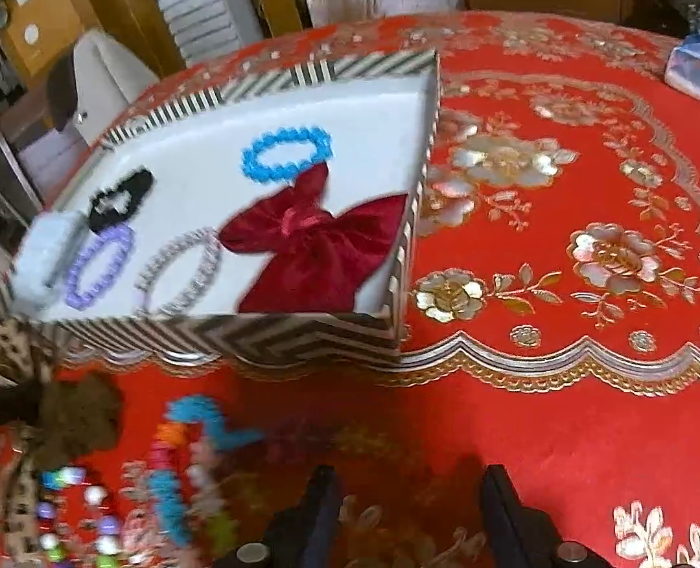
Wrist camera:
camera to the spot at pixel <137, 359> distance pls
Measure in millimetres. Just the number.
189

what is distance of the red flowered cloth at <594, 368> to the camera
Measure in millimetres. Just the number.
129

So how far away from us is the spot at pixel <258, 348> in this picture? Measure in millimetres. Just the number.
154

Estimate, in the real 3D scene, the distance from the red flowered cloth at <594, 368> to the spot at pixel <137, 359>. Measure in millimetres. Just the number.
214

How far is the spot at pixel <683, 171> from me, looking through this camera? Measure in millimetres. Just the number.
185

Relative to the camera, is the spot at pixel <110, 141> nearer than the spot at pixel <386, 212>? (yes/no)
No

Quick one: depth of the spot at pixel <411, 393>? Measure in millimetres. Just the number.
141

